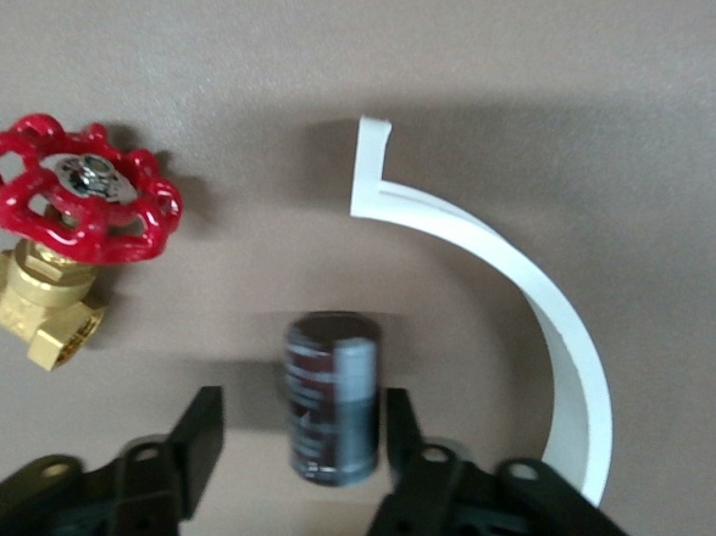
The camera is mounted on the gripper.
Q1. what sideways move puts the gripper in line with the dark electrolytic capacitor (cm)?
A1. right 1.0 cm

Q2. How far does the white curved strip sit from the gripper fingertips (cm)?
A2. about 9.0 cm

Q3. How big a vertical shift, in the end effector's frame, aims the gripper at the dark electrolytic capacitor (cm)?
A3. up 2.2 cm

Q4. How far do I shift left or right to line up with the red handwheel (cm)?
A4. left 5.3 cm

